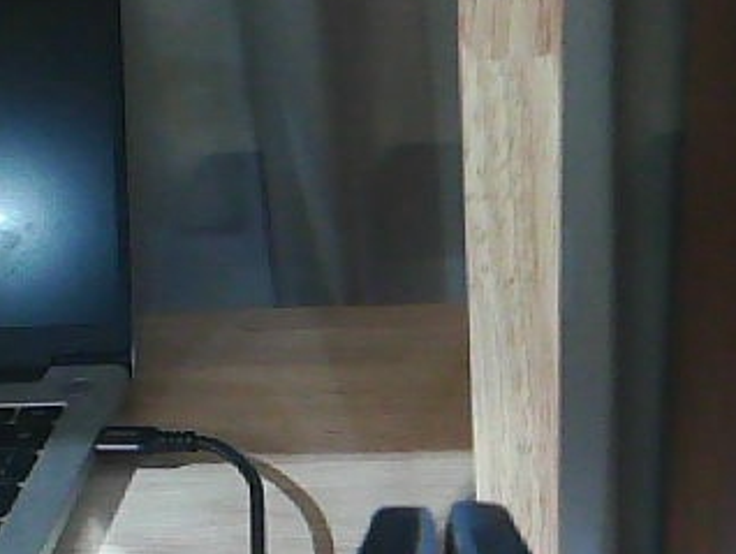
Question: Tell me how far into the scene the surface at column 292, row 172 sits, measured from the camera. Roughly is fine.
Answer: 25 inches.

Question: Estimate the true distance between the surface at column 70, row 73 and the surface at column 524, row 22. Roughly is fine.
Answer: 13 inches.

Question: How much farther into the scene does the surface at column 221, row 267 lie than the surface at column 112, row 105? Roughly is fine.
Answer: 6 inches.

Question: How far does the surface at column 718, row 501 lie from the point of view of this shot? Roughly is fine.
Answer: 27 inches.

Question: depth from camera for the surface at column 70, row 73
Roughly is fine.
Answer: 20 inches.

Question: Judging by depth only, is the surface at column 524, row 22 nearer to the viewer than the surface at column 237, row 327? Yes or no?
Answer: Yes.

